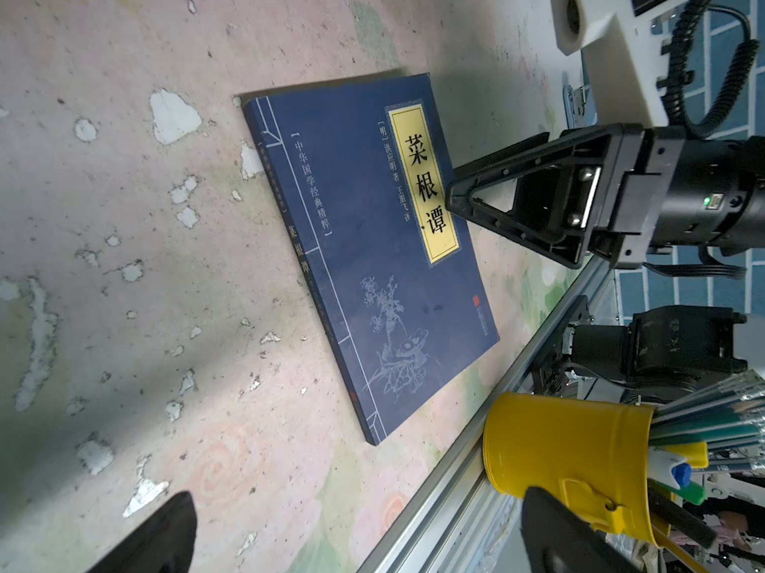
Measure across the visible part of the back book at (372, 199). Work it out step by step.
Real size ≈ 19.0 cm
Opposite edges: (333, 86), (438, 388)
Apparent size = √((438 - 333)² + (388 - 86)²) = 320 px
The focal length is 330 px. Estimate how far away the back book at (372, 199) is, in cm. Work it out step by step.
Distance = focal length × real size / apparent size = 330 × 19.0 / 320 = 19.6 cm
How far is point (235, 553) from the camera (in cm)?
15.6
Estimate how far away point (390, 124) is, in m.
0.204
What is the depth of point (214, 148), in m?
0.148
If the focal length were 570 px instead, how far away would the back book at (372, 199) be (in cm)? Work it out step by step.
Distance = focal length × real size / apparent size = 570 × 19.0 / 320 = 33.8 cm
